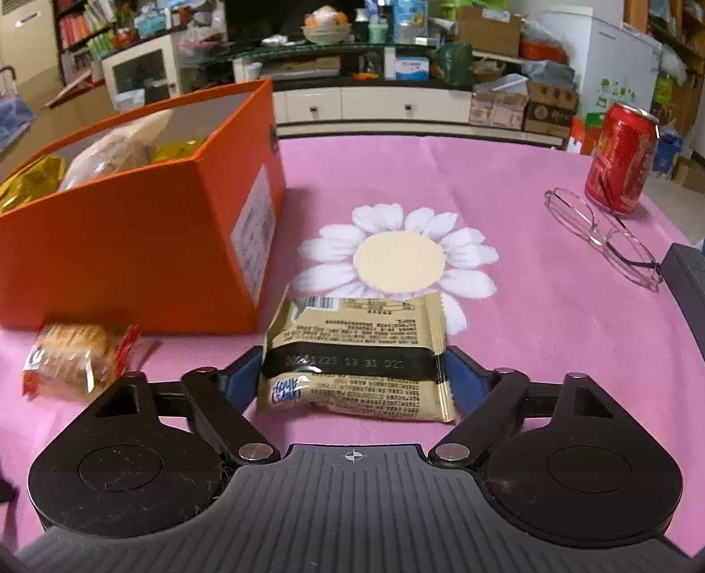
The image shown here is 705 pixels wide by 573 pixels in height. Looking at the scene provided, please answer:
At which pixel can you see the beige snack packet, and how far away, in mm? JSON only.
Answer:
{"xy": [355, 354], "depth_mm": 147}

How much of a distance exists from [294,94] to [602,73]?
4.846 ft

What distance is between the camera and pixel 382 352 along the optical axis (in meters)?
0.147

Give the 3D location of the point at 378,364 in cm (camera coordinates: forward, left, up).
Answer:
(14.3, -1.1, -3.4)

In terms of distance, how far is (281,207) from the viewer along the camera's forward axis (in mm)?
272

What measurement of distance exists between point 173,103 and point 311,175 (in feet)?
0.507

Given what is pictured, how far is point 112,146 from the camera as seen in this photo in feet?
0.497

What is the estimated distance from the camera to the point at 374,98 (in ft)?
4.158

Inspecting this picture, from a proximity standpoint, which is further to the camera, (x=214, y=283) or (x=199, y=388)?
(x=214, y=283)

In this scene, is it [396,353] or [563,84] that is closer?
[396,353]

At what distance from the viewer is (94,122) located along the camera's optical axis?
41.77 inches

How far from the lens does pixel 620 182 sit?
0.240 m

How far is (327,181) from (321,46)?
1.298 meters

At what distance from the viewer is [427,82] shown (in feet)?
3.939

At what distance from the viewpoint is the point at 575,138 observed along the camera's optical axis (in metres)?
1.214

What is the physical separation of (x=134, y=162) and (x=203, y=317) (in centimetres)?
10.5

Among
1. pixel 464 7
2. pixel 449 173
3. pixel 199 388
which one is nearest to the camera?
pixel 199 388

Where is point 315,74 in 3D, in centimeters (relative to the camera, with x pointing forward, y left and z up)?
(126.6, 16.8, 93.8)
